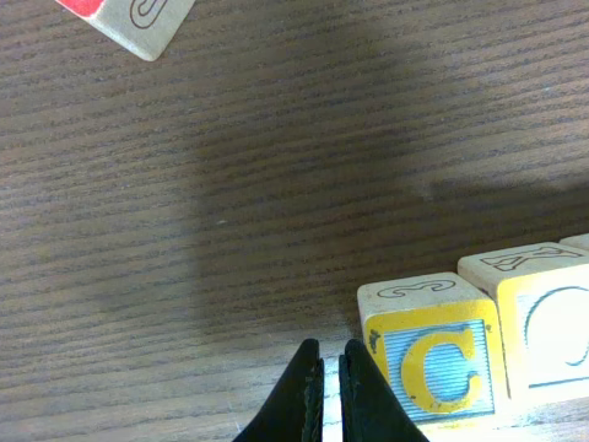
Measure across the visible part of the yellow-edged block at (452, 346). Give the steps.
Physical size ~ 2.7 cm
Edge pixels: (374, 358), (500, 339)
Size in pixels = sqrt((500 - 374)**2 + (358 - 339)**2) = 127 px
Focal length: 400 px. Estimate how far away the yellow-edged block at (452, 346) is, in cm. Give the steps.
Distance from the camera = focal length * physical size / size in pixels = 400 * 2.7 / 127 = 8.5 cm
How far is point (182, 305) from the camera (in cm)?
11.9
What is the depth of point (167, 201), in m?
0.12
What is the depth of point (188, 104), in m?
0.12
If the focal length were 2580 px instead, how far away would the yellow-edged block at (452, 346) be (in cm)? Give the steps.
Distance from the camera = focal length * physical size / size in pixels = 2580 * 2.7 / 127 = 54.9 cm
